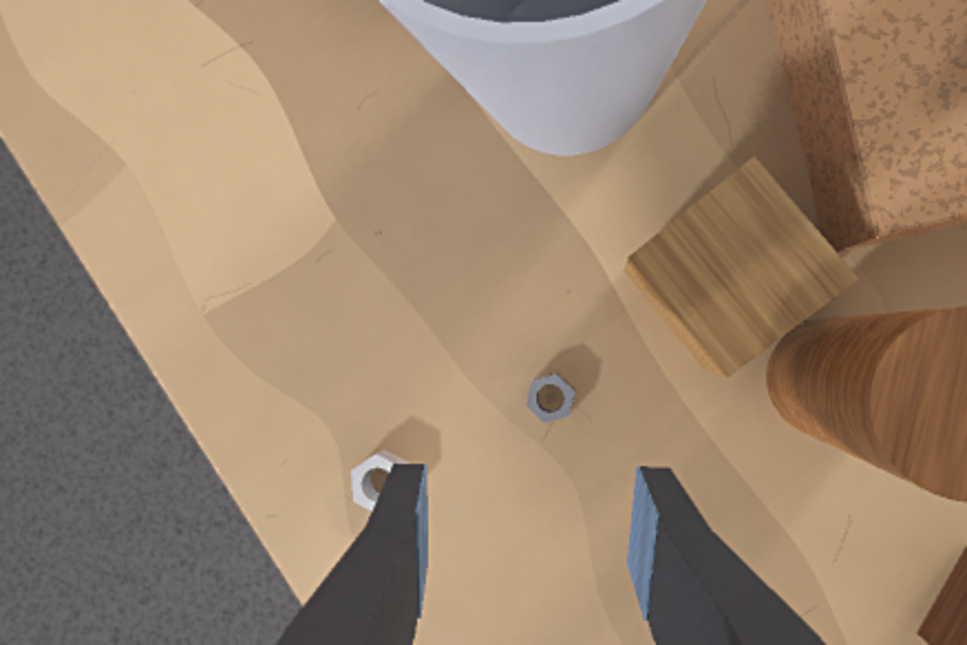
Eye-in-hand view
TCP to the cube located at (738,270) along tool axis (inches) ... 1.4
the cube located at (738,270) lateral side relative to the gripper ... right
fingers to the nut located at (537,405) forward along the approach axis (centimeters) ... 5.9
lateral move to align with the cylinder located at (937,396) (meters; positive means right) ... 0.069
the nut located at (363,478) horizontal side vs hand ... left
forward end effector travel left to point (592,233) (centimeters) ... 8.0
